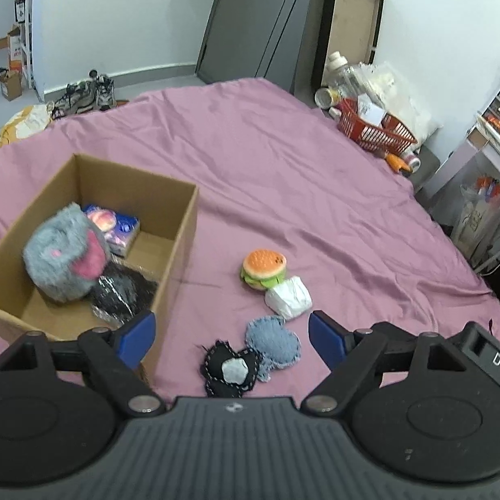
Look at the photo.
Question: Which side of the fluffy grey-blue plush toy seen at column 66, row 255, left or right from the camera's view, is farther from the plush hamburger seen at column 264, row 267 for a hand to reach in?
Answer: left

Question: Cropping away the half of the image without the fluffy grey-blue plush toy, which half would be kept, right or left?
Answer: left

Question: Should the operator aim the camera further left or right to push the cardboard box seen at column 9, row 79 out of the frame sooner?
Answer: right

